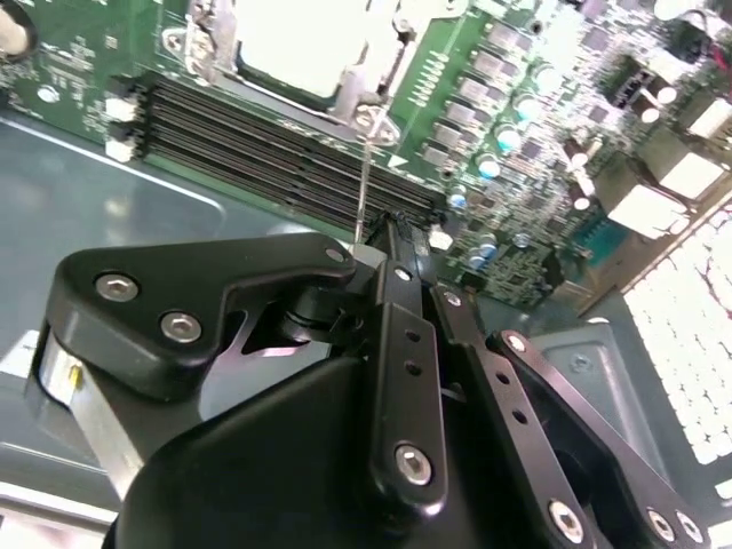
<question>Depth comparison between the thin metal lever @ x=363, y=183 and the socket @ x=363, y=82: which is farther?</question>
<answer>The thin metal lever is deeper.</answer>
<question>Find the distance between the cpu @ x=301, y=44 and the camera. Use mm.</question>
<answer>Its depth is about 170 mm.</answer>
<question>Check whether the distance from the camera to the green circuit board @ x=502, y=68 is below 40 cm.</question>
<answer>Yes.</answer>
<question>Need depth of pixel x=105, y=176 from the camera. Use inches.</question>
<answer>8.2 in or so.</answer>
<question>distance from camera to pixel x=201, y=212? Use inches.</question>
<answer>Depth: 8.6 in.</answer>
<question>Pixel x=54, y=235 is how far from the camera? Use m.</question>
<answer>That's 0.177 m.</answer>
